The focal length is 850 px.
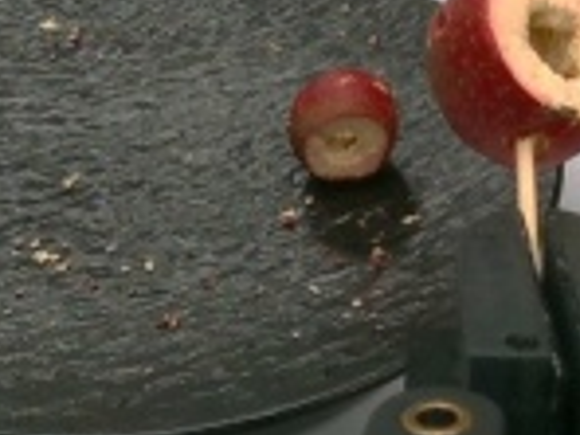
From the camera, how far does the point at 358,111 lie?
9.12 inches

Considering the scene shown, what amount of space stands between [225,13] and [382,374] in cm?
17.5

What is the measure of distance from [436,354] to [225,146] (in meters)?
0.184

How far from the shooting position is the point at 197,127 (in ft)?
0.894

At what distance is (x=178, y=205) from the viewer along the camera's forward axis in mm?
245

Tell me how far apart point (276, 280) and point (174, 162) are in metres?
0.060

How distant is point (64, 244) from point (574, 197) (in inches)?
5.68

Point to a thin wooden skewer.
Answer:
[527, 193]

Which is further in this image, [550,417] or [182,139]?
[182,139]

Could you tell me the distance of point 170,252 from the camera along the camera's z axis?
0.756 feet

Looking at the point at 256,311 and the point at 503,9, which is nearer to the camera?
the point at 503,9

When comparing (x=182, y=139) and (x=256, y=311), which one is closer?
(x=256, y=311)

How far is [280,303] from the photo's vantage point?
0.210 metres

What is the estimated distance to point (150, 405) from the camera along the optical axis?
180 millimetres

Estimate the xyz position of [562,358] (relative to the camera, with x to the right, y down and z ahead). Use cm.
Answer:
(2.8, 1.4, 8.3)

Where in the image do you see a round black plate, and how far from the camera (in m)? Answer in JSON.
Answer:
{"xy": [9, 217], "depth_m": 0.242}

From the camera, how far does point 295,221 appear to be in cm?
23.5

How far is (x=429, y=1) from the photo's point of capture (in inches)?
11.74

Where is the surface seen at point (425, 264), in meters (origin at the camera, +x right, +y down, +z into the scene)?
(0.034, 0.012, 0.211)
